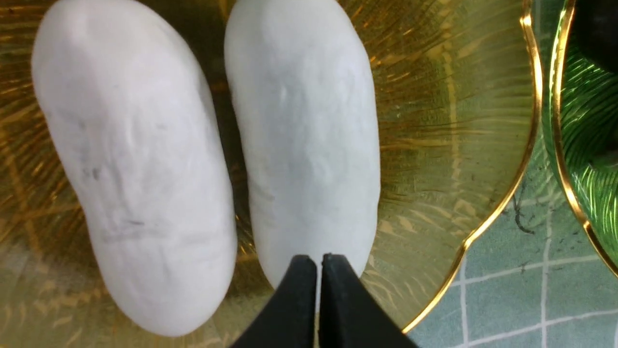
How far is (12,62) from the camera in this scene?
0.169 m

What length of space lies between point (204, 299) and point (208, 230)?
28mm

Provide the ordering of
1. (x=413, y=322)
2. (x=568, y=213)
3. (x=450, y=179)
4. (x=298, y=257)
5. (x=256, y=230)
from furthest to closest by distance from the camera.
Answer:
(x=568, y=213) > (x=450, y=179) > (x=413, y=322) > (x=256, y=230) > (x=298, y=257)

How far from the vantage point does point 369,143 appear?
15.5cm

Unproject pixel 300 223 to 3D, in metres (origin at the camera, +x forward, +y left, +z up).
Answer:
(0.151, 0.004, -0.015)

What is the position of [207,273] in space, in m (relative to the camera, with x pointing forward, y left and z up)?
(0.152, 0.036, -0.033)

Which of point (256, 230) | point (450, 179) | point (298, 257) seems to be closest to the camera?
point (298, 257)

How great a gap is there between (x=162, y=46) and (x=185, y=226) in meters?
0.057

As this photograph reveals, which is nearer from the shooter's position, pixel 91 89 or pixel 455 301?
pixel 91 89

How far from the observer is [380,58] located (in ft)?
0.630

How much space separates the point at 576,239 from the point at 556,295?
1.35 inches

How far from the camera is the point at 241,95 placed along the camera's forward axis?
0.142 metres

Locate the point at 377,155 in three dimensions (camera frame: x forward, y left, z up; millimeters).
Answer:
(162, -25, 9)

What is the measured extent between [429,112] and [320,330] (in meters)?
0.125

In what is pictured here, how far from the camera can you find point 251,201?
160 millimetres

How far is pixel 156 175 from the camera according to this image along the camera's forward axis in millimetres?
134

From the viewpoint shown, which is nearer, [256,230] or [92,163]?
[92,163]

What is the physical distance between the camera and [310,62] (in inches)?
5.45

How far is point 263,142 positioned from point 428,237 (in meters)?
0.094

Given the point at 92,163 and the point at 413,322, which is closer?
the point at 92,163

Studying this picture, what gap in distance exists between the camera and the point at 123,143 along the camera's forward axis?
0.130 metres

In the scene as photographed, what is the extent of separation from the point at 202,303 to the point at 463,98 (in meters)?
0.138

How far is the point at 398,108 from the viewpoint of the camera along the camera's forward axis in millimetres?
198
